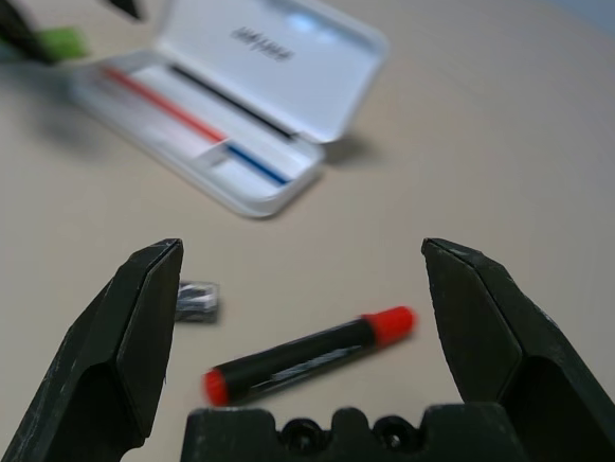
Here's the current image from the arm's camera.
Width across the marker, please. Answer in millimetres. No need to be exact.
16

How far is the marker from me, looking through this camera (millimetres)? No need to be exact.
192

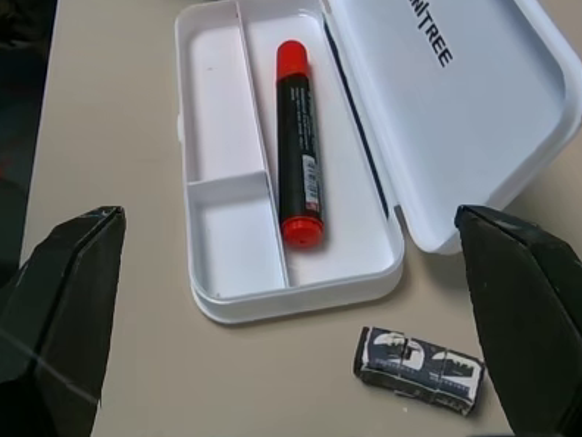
Width across the clip, please. Answer in millimetres. No need to be exact.
19

How far is the clip from me, looking through this camera (millimetres)? No need to be exact.
186

